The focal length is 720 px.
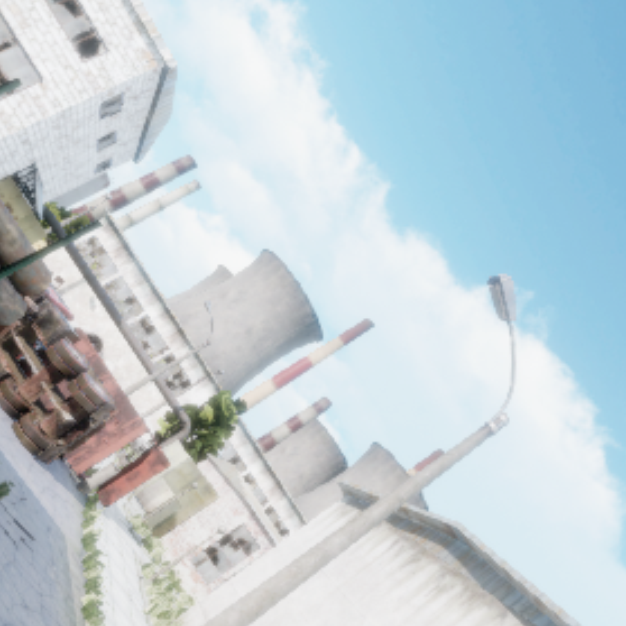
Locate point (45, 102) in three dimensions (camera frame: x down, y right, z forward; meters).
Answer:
(-7.30, -9.22, 27.42)

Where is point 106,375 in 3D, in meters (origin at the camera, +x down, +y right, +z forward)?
(2.70, -8.20, 30.28)

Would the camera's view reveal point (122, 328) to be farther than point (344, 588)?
Yes

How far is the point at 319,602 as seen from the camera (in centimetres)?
2154

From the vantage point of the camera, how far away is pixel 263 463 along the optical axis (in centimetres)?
7140

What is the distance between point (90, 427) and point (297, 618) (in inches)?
344

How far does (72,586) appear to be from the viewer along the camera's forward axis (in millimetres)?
17171

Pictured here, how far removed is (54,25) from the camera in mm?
27519

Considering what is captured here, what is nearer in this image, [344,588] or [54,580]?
[54,580]

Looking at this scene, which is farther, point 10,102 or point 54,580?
point 10,102

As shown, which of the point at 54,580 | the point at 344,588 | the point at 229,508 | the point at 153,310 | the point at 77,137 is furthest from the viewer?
the point at 153,310

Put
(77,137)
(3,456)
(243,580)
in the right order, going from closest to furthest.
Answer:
(3,456) < (243,580) < (77,137)

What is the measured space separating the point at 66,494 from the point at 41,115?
43.8ft

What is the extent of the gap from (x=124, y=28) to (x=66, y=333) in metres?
11.5

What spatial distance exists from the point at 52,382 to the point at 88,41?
20.7m

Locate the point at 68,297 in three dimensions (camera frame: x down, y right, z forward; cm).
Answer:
(-102, -2107, 6655)

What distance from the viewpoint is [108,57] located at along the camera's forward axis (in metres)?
28.0

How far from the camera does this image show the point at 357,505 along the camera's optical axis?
2634 cm

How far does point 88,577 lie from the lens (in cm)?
1894

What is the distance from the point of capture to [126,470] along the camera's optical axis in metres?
30.3

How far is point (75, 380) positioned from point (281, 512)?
5185 cm

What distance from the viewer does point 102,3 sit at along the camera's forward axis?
2798 cm

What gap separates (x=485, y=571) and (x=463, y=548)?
1586 millimetres
